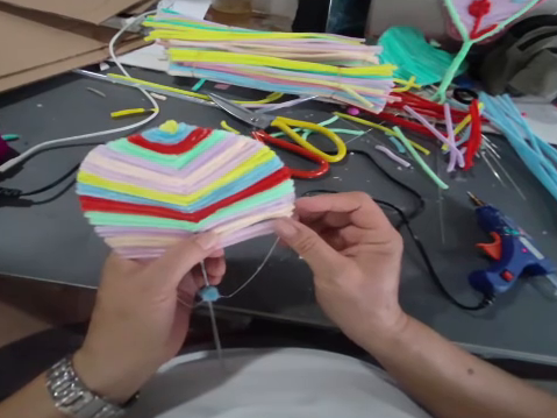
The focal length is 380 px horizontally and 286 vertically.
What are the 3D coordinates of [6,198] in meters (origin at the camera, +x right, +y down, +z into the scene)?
(-0.259, -0.014, 0.352)

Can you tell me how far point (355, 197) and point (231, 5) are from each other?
49.7 cm

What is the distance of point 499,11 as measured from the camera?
0.462 meters

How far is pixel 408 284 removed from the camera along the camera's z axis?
38.5 centimetres

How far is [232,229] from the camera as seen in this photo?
10.51 inches

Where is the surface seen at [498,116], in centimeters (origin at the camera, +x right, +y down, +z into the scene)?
(31.2, -17.6, 53.0)

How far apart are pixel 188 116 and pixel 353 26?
347 mm

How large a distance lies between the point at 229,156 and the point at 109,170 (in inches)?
3.14

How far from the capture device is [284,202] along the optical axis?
265mm

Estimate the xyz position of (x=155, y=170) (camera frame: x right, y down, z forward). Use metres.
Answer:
(-0.082, -0.034, 0.244)

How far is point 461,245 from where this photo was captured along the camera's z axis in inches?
16.55

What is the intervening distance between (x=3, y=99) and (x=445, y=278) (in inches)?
21.88

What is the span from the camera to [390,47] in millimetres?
540

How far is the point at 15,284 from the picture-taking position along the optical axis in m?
0.393

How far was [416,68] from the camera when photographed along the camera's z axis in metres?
0.542

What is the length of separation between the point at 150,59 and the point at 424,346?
51.8cm

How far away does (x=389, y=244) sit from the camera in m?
0.267

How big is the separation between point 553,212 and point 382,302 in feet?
1.131
